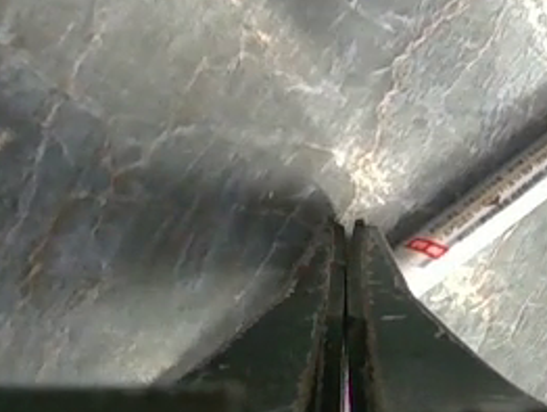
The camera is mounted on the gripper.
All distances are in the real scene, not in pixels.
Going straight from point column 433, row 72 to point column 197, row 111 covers 2 inches.
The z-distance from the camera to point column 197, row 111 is 5 inches.
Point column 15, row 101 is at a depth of 5 inches.
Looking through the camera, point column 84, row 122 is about 5 inches away.
